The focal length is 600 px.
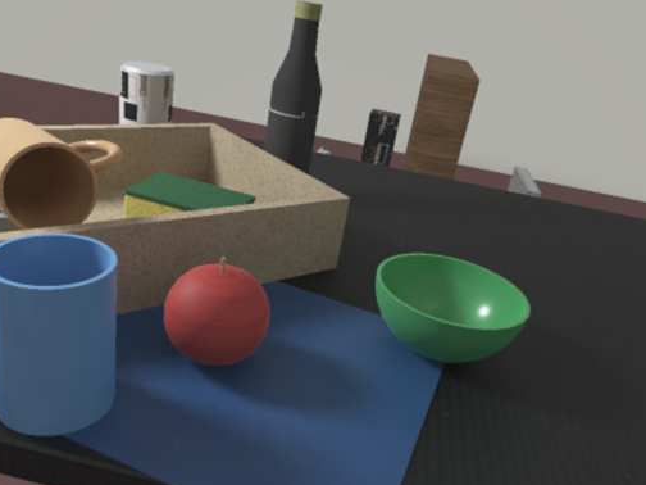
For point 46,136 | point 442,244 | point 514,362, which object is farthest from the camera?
point 442,244

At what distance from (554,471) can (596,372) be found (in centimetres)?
15.0

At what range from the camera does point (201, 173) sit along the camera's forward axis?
29.69 inches

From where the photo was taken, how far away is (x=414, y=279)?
0.537 m

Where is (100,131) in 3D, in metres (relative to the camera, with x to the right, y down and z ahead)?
(-0.241, -0.120, 0.651)

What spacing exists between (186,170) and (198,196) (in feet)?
0.481

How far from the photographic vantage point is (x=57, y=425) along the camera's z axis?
337mm

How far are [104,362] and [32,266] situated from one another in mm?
74

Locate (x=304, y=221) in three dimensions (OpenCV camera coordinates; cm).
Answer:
(-1.7, -1.9, 54.9)

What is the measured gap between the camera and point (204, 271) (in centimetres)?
40.9

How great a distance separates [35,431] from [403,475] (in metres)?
0.216

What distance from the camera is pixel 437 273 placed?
1.773 feet

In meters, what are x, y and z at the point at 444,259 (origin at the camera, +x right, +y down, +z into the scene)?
(0.108, 0.016, 0.537)

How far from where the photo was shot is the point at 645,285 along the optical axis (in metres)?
0.701

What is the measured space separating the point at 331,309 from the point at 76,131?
13.34 inches

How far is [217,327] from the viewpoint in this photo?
387 millimetres

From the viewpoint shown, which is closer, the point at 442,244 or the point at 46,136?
the point at 46,136

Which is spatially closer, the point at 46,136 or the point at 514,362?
the point at 46,136

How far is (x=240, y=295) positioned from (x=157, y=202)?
0.750ft

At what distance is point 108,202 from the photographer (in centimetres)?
65.3

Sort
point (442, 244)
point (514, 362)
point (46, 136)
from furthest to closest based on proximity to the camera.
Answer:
point (442, 244), point (514, 362), point (46, 136)

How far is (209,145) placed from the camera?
0.742m
